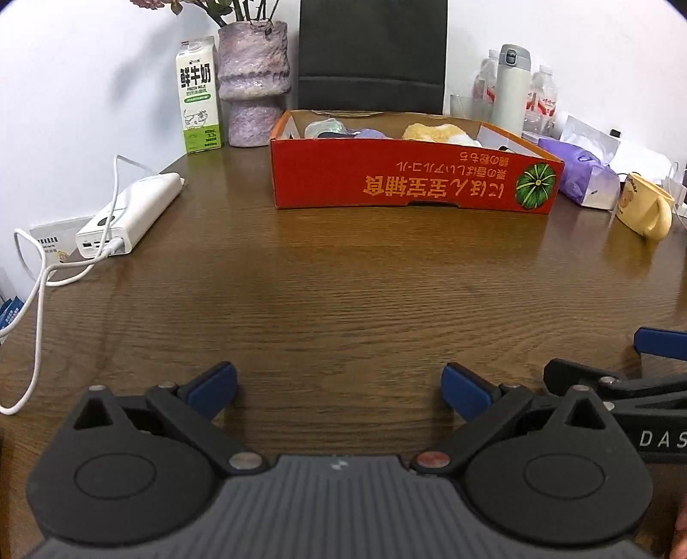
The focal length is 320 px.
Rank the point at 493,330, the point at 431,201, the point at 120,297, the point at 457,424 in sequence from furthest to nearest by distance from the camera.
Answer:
the point at 431,201 → the point at 120,297 → the point at 493,330 → the point at 457,424

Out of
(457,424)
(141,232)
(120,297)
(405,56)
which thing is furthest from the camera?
(405,56)

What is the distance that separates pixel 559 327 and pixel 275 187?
0.864ft

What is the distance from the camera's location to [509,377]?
152 mm

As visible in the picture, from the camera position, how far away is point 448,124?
1.416ft

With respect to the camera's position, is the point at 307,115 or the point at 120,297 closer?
the point at 120,297

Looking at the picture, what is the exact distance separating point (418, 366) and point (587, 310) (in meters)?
0.154

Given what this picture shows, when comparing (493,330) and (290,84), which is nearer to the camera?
(493,330)

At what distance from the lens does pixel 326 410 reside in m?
0.141

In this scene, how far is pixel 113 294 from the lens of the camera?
0.203m

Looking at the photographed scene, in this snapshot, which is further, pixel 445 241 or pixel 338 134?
pixel 338 134

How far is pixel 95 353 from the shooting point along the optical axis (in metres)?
0.158

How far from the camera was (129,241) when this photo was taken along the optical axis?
0.239 m

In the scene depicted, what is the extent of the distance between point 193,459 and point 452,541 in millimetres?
52

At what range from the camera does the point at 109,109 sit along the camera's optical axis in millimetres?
526

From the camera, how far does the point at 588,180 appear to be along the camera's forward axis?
337mm

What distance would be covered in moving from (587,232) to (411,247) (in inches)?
9.69

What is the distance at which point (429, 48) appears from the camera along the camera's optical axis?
1.350ft

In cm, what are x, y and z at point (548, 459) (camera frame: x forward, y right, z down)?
(5.1, 4.4, 3.7)

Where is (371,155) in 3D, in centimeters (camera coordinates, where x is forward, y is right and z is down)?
(27.2, 2.7, -11.9)

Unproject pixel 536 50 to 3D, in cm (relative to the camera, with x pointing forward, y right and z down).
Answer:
(46.2, 43.1, -52.2)

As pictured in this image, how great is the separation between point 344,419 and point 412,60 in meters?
0.539

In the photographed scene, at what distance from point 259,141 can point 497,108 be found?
43.8cm
